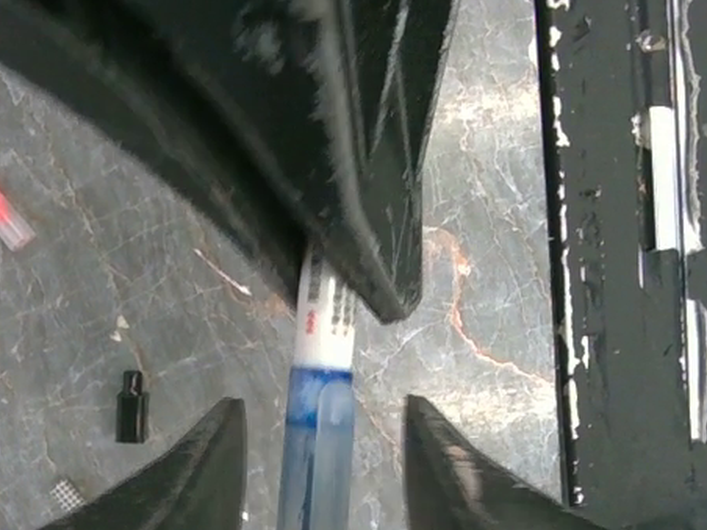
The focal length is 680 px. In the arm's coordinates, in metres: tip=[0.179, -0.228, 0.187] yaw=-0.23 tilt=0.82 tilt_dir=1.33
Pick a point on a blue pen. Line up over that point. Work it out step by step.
Blue pen: at (308, 527)
Spot straight below the gripper: (322, 411)
Error right in the image ≈ -0.003 m
Error up in the image ≈ -0.015 m
Image right, in the arm's axes = (cos(yaw), sin(yaw)) = (cos(-0.23), sin(-0.23)) = (0.974, -0.228)
Image up, in the arm's axes = (-sin(yaw), cos(yaw)) = (0.228, 0.974)
Move = error right * image right + error up * image up = -0.003 * (0.974, -0.228) + (-0.015) * (0.228, 0.974) = (-0.006, -0.014) m
New position = tip + move = (0.179, -0.228) + (-0.006, -0.014) = (0.173, -0.242) m
Distance to move = sqrt((-0.006)^2 + (-0.014)^2) = 0.015 m
Lined up already (within 0.02 m)? 0.015 < 0.02, so yes
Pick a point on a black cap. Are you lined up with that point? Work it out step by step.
Black cap: at (133, 422)
Spot straight below the gripper: (322, 411)
Error right in the image ≈ -0.086 m
Error up in the image ≈ -0.036 m
Image right, in the arm's axes = (cos(yaw), sin(yaw)) = (cos(-0.23), sin(-0.23)) = (0.974, -0.228)
Image up, in the arm's axes = (-sin(yaw), cos(yaw)) = (0.228, 0.974)
Move = error right * image right + error up * image up = -0.086 * (0.974, -0.228) + (-0.036) * (0.228, 0.974) = (-0.092, -0.015) m
New position = tip + move = (0.179, -0.228) + (-0.092, -0.015) = (0.087, -0.243) m
Distance to move = sqrt((-0.092)^2 + (-0.015)^2) = 0.093 m
Lined up (within 0.02 m)? 0.093 >= 0.02, so no
